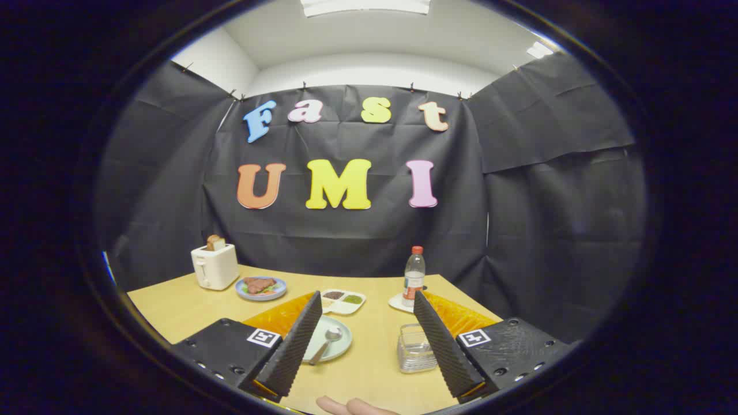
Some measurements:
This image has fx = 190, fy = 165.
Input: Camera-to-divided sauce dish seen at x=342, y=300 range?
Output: 529 millimeters
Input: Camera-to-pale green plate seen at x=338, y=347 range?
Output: 277 millimeters
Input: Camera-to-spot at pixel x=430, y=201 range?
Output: 1011 millimeters
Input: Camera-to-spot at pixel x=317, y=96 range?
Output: 971 millimeters
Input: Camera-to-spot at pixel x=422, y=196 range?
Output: 1011 millimeters
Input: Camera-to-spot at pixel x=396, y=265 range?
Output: 983 millimeters
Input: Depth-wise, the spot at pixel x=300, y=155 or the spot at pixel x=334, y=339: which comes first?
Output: the spot at pixel x=334, y=339
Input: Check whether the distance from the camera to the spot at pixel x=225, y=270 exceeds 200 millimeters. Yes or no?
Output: yes
